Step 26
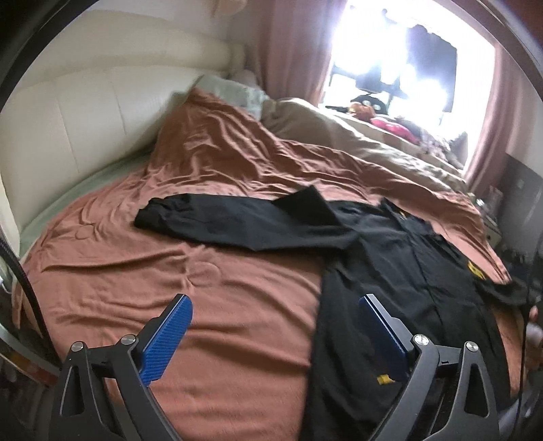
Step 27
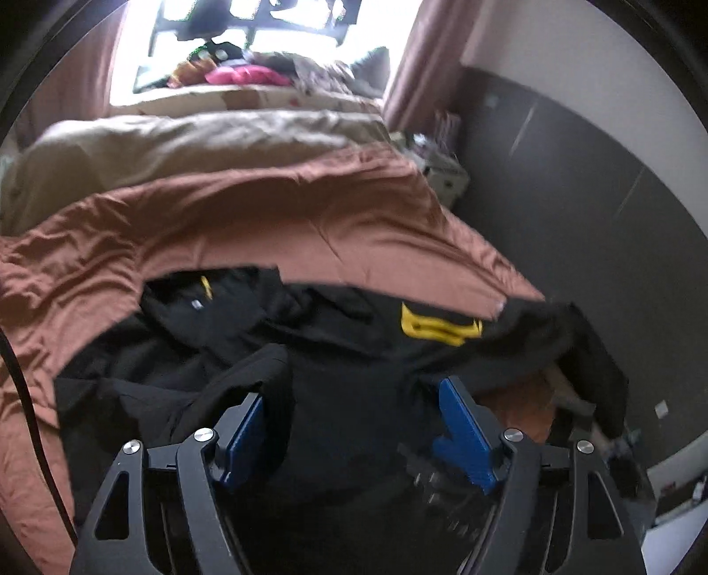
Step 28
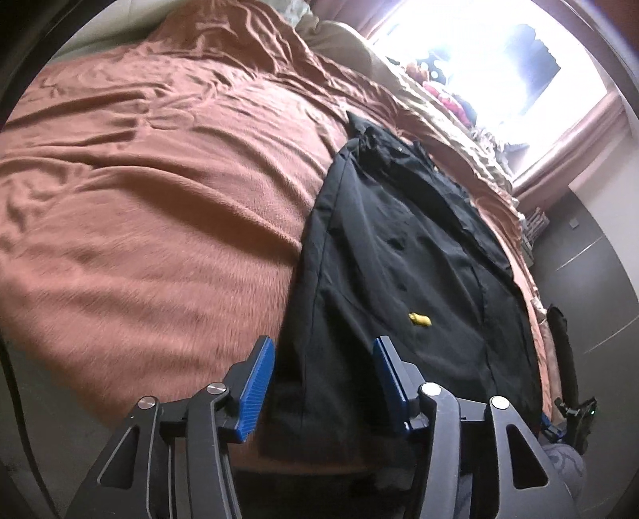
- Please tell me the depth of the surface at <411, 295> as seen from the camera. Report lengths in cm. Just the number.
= 21.1
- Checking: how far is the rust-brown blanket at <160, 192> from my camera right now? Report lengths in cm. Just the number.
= 13.8
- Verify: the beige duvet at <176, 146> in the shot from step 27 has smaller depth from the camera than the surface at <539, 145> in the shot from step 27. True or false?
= True.
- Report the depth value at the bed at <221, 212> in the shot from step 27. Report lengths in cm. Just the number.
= 47.8
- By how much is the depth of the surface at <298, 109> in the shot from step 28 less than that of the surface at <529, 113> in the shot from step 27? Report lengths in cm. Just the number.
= 61.4
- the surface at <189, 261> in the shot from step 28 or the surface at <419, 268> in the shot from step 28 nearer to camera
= surface at <189, 261> in the shot from step 28
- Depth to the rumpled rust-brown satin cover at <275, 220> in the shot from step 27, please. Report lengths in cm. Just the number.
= 53.9
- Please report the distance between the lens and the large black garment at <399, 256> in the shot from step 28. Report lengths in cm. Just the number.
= 24.1
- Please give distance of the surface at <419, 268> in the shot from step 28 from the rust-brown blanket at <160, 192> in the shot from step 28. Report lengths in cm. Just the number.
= 24.9
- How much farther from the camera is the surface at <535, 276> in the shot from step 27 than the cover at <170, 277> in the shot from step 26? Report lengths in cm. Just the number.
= 100.5
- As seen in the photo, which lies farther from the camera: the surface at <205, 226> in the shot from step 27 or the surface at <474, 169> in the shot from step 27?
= surface at <474, 169> in the shot from step 27
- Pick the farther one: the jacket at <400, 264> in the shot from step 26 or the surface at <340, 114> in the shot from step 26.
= surface at <340, 114> in the shot from step 26
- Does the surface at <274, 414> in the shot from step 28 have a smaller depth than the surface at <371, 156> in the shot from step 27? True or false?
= True.
